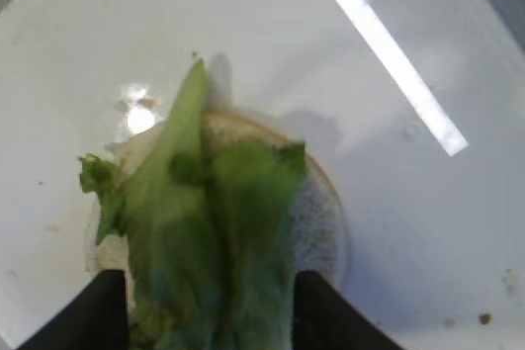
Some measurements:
How far must you still advance to be level with the lettuce at (x=209, y=250), in millimeters? Format: JSON
Answer: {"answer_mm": 15}
The gripper should point straight at the lettuce at (x=209, y=250). How far must it move in each in-plane direction, in millimeters? Format: JSON Count left and up as positive.
Answer: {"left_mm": 0, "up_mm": 7}
